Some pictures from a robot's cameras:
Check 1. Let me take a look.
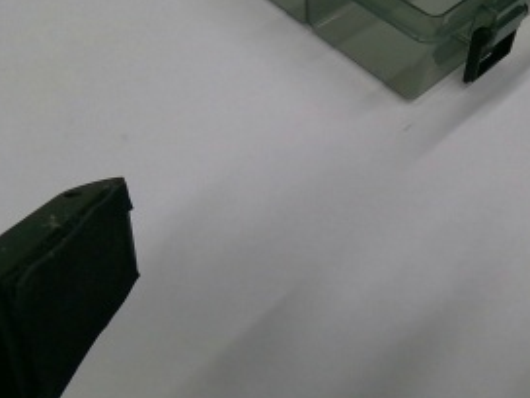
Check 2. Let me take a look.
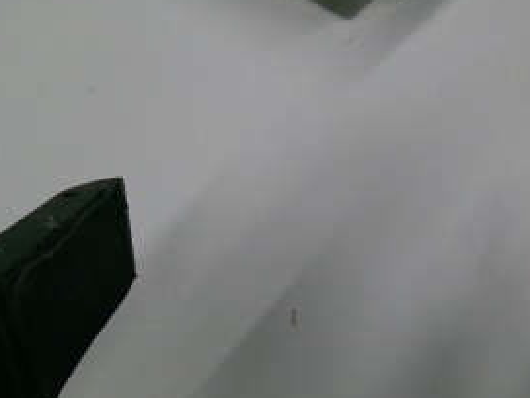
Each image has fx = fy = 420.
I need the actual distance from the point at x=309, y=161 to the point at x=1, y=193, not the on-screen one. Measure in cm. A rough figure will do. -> 12 cm
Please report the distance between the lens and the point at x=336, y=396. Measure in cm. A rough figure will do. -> 11 cm
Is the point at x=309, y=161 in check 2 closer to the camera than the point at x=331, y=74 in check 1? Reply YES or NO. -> YES
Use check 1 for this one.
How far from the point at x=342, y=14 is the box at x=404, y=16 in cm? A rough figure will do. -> 4 cm
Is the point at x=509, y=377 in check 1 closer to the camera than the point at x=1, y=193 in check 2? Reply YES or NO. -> YES
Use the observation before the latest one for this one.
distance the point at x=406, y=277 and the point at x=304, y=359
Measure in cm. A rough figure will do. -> 4 cm
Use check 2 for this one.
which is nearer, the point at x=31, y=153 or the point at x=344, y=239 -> The point at x=344, y=239
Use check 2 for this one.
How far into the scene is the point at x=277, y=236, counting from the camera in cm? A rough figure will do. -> 14 cm
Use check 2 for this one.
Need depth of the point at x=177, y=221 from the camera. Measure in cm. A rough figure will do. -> 15 cm
